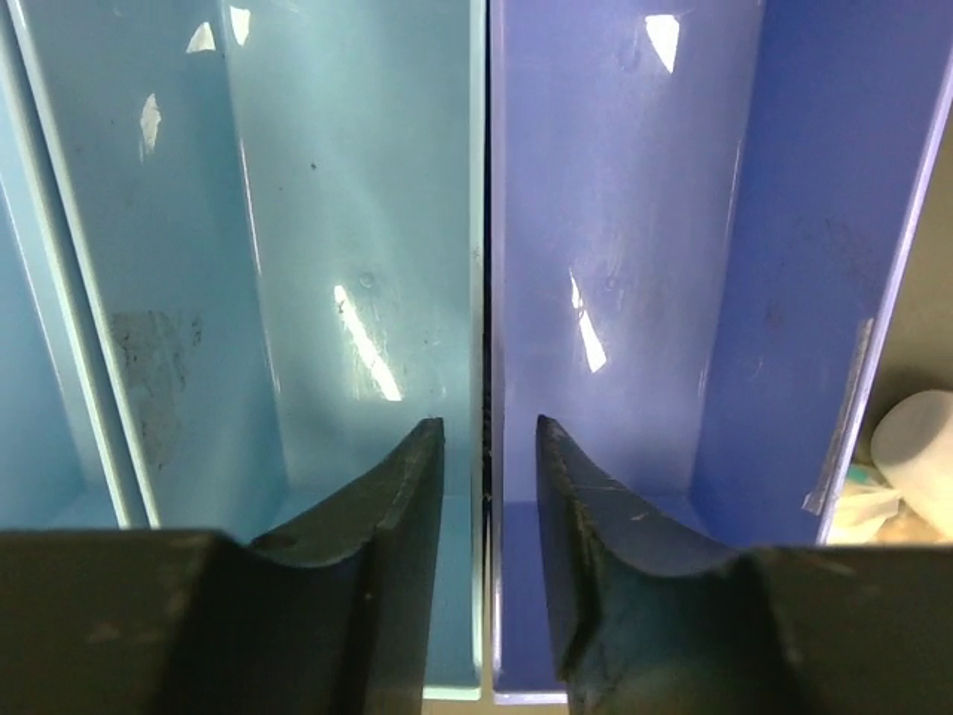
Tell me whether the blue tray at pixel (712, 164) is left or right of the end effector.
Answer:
right
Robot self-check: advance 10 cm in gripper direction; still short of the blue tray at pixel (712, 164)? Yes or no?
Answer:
no
